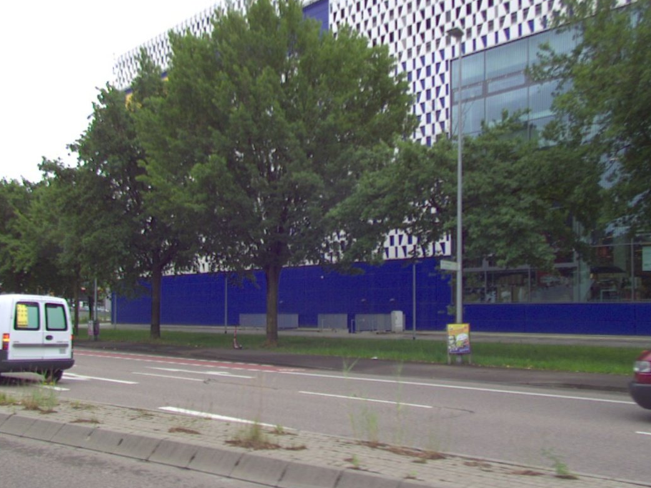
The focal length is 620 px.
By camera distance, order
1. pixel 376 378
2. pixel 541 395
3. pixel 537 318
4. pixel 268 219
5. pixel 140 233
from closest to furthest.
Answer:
1. pixel 541 395
2. pixel 376 378
3. pixel 268 219
4. pixel 537 318
5. pixel 140 233

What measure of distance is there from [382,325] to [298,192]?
1651 centimetres

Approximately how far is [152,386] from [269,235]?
18.4 meters

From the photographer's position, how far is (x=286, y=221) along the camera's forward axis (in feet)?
97.0

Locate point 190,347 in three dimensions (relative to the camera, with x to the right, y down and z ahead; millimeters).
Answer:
(-7351, 5478, 33120)

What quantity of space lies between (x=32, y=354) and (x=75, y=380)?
1.60 meters

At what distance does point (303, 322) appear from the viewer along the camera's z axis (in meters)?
47.3

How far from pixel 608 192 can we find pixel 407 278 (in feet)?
76.8

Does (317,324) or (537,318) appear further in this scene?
(317,324)

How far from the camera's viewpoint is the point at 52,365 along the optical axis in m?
10.9

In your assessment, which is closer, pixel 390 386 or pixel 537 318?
pixel 390 386

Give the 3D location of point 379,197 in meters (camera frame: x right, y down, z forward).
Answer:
(2.00, -1.69, 24.00)

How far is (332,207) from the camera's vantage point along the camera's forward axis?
28012 millimetres

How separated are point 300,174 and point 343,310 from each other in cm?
2187

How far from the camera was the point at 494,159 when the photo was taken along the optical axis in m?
23.2

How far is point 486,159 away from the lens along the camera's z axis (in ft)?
75.7

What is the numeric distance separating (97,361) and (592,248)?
17.5 m

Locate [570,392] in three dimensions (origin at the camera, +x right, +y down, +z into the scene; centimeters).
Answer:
(519, 309, 1344)

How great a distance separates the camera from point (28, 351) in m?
10.7

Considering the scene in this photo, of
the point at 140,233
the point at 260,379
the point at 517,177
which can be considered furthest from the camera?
the point at 140,233

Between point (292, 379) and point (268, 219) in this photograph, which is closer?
point (292, 379)

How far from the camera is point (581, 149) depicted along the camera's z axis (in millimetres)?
19803

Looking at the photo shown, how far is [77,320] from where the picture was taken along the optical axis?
37.8ft
